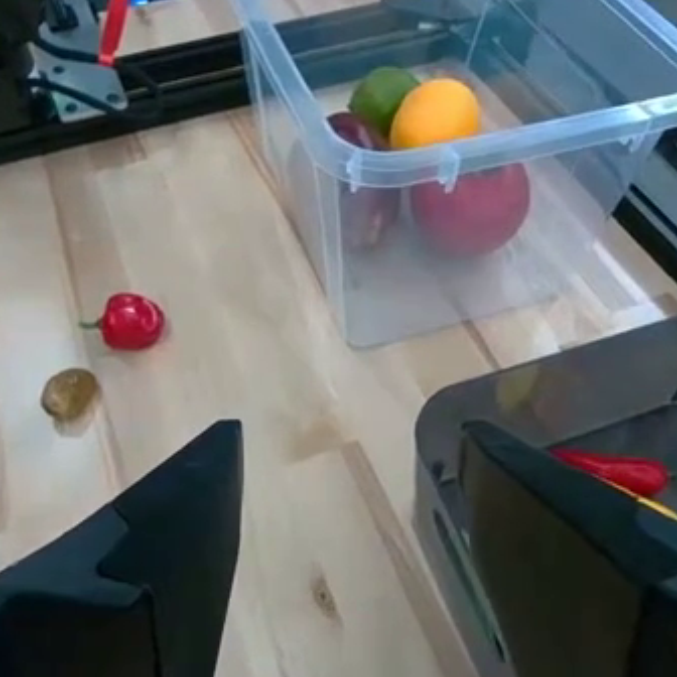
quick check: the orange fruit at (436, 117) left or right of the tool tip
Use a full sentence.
To reach the orange fruit at (436, 117), the hand has to go right.
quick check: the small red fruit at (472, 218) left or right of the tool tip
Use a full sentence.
To reach the small red fruit at (472, 218), the hand has to go right.
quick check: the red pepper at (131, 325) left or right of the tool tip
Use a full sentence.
To reach the red pepper at (131, 325), the hand has to go left.
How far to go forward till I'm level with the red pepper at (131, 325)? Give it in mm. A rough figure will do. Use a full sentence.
Looking down the gripper's axis, the fingertips are behind the red pepper at (131, 325) by 250 mm.
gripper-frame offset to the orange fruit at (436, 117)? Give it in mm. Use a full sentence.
Using the gripper's own axes, the move from the fingertips to the orange fruit at (436, 117) is 73 mm to the right, 44 mm up and 346 mm forward.
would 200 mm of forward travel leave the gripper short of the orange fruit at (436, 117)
yes
